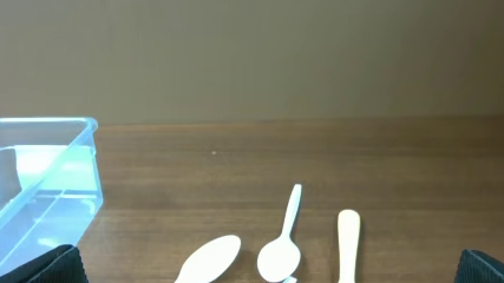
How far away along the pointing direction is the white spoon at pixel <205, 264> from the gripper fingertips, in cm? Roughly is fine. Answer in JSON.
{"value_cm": 19}
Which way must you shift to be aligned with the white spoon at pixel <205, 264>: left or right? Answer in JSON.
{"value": "left"}
